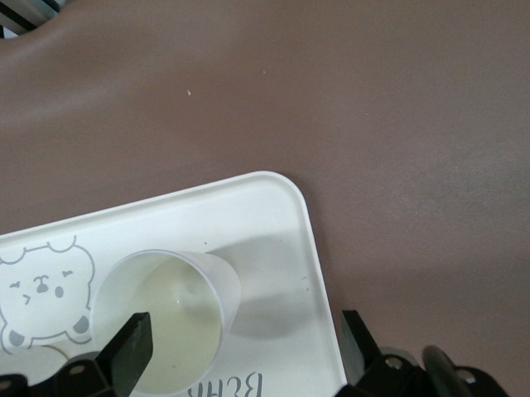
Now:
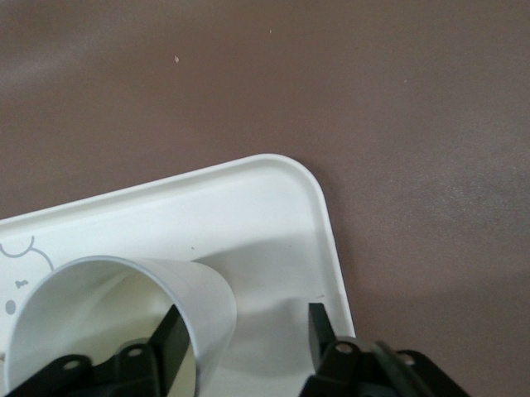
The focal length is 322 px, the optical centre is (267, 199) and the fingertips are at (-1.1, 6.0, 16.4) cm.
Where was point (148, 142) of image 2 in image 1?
[168, 160]
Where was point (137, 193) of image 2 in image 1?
[161, 201]
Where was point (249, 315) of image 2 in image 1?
[251, 292]
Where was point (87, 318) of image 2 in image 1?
[134, 296]
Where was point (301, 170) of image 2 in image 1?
[288, 184]
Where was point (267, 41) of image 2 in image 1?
[261, 80]
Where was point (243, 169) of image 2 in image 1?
[244, 182]
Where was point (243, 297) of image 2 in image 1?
[246, 279]
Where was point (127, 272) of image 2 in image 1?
[161, 261]
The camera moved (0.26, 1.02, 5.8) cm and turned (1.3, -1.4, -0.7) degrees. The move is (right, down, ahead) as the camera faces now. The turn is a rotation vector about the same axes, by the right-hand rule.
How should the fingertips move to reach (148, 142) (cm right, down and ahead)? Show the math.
Same point in image 1: (168, 160)
Lens distortion: small
Without the rotation = (168, 160) rotated by (-1.3, 1.4, 0.7) degrees = (177, 166)
Parallax in x = 177 - 148 = 29 px
Pixels from centre = 177 - 267 = -90 px
Depth = (focal length × move right - pixels from centre × move ahead) / parallax = (322 × 0.26 - (-90) × 5.8) / 29 = (83.72 - (-522)) / 29 = 605.72 / 29 = 20.9 cm
Right of the camera = (x - centre x) × depth / focal length = (148 - 267) × 20.9 / 322 = -7.7 cm
Down from the camera = (y - centre y) × depth / focal length = (142 - 199) × 20.9 / 322 = -3.7 cm
From the fingertips = (right, down, depth) - fingertips = (-7.7, -3.7, 20.9) - (-1.1, 6.0, 16.4) = (-6.6, -9.7, 4.5) cm
Would closing now pinch that exact spot? no
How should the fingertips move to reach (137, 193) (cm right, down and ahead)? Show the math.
Same point in image 1: (161, 201)
Lens distortion: small
Without the rotation = (161, 201) rotated by (-1.3, 1.4, 0.7) degrees = (170, 207)
Parallax in x = 170 - 137 = 33 px
Pixels from centre = 170 - 267 = -97 px
Depth = (focal length × move right - pixels from centre × move ahead) / parallax = (322 × 0.26 - (-97) × 5.8) / 33 = (83.72 - (-562.6)) / 33 = 646.32 / 33 = 19.6 cm
Right of the camera = (x - centre x) × depth / focal length = (137 - 267) × 19.6 / 322 = -7.9 cm
Down from the camera = (y - centre y) × depth / focal length = (193 - 199) × 19.6 / 322 = -0.4 cm
From the fingertips = (right, down, depth) - fingertips = (-7.9, -0.4, 19.6) - (-1.1, 6.0, 16.4) = (-6.8, -6.4, 3.2) cm
Would closing now pinch that exact spot? no
